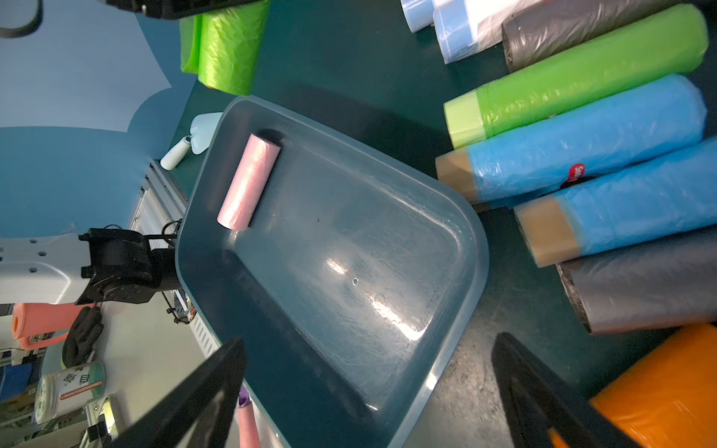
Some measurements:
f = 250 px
1. Were the grey roll @ (648, 285) swapped with the pink roll @ (260, 151), would the grey roll @ (648, 285) move toward the right side of the frame?
Options: yes | no
no
2. If you moved straight from the lens to each object at the same pace, which trip, to the grey roll @ (648, 285) or the pink roll @ (260, 151), would be quicker?
Options: the grey roll | the pink roll
the grey roll
3. Rotate the picture 270 degrees clockwise. Does the pink roll @ (260, 151) end up below or above the green roll @ (553, 94)?
Options: below | above
below
4. If someone wrongly assumed the green roll @ (553, 94) and the pink roll @ (260, 151) were equally far from the camera, would they overestimate or underestimate how big the green roll @ (553, 94) is compared with the pink roll @ (260, 151)?
Options: underestimate | overestimate
overestimate
